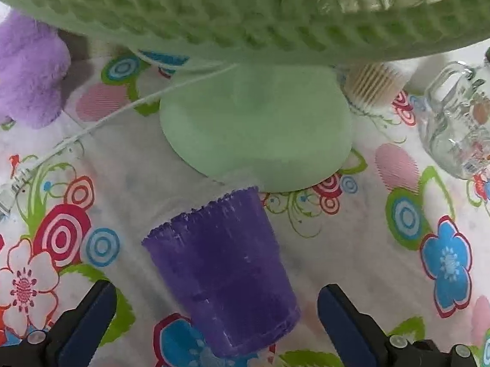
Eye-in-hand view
Q1. If the purple plush at 15,56 tows the green desk fan at 266,116 behind it, which way is the pair heading in the image, right or left?
A1. Left.

Q2. From the camera's viewpoint, should the purple plush at 15,56 be moved left or right to close the sideways gap to the purple cup at 216,255?
A2. Right.

